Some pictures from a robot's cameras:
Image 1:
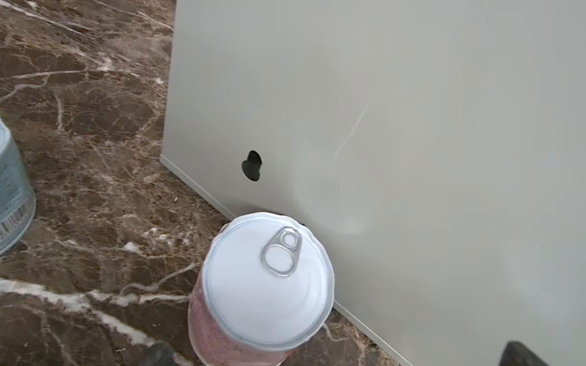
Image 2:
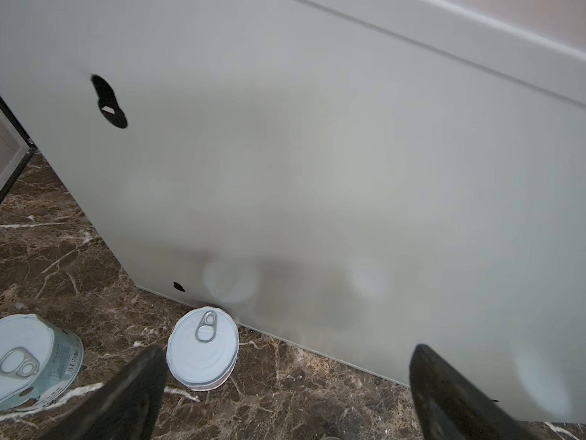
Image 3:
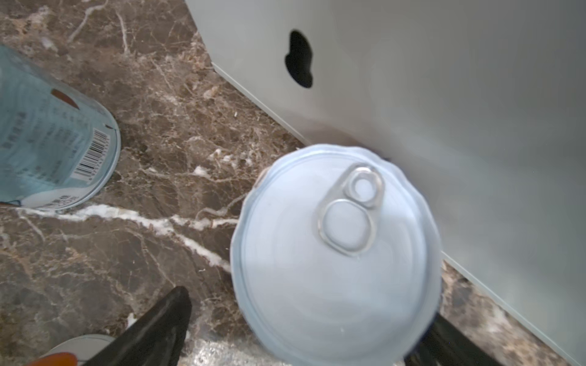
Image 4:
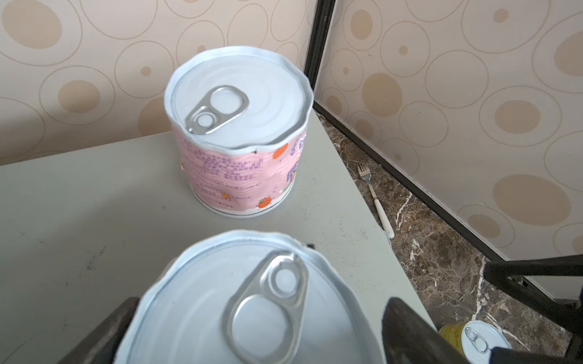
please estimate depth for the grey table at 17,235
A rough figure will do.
approximately 135 mm
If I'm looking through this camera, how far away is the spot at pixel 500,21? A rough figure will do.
approximately 421 mm
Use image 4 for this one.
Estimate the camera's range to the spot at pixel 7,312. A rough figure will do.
approximately 118 mm
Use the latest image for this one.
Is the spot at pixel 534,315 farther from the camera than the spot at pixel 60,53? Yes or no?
yes
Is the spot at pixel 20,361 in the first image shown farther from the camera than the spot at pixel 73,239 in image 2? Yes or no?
no
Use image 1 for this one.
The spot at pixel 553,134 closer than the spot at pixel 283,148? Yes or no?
yes
